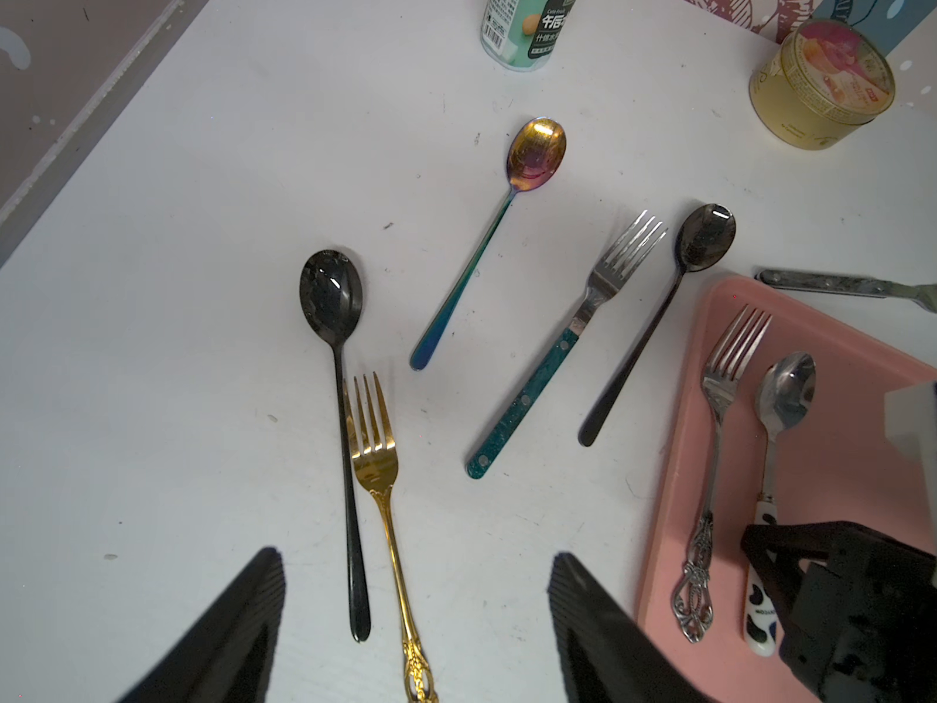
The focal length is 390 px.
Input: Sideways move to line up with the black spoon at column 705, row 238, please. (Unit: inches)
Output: For the fingers to line up with the black spoon at column 705, row 238, the hand should shift 8.6 inches right.
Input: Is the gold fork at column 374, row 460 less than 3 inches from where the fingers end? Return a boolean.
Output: False
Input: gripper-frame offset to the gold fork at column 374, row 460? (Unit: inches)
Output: The fingertips will meet the gold fork at column 374, row 460 after a gripper-frame move of 1.1 inches left, 3.1 inches down and 4.8 inches forward.
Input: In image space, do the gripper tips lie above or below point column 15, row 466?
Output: The gripper tips appear below point column 15, row 466 in the image.
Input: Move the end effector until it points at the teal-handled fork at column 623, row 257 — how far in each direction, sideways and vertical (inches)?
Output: In the wrist camera view, aligning the jaws with the teal-handled fork at column 623, row 257 takes a move of 6.2 inches right and 0.2 inches up.
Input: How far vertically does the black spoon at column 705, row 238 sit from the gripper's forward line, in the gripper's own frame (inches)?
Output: The gripper's vertical error to the black spoon at column 705, row 238, expressed in its own frame, is 0.8 inches up.
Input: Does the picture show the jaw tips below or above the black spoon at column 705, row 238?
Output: The jaw tips appear below the black spoon at column 705, row 238 in the picture.
